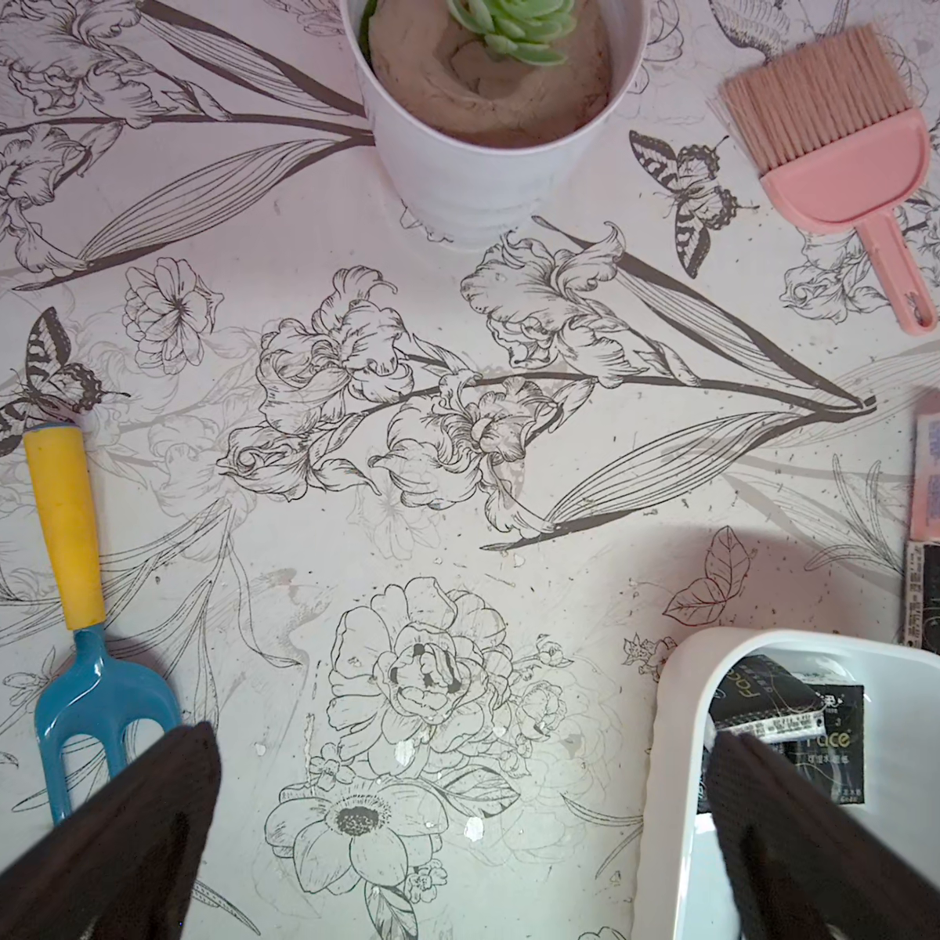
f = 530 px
Operator: From the wrist cam's point of view, where is the pink brush @ 827,115 relative to the gripper's aim, horizontally and vertically?
Robot: It needs 239 millimetres right and 123 millimetres up.
Operator: Relative to my gripper, is the yellow handle @ 54,445 on the left or the right?
Robot: From what I can see, left.
Operator: What's the along-axis gap between the gripper tips and the white plant pot @ 471,190?
Robot: Estimated 208 millimetres.
Operator: Homework: in the wrist camera image, how far above or below the gripper axis is the white plant pot @ 471,190?
Robot: A correction of 83 millimetres up.
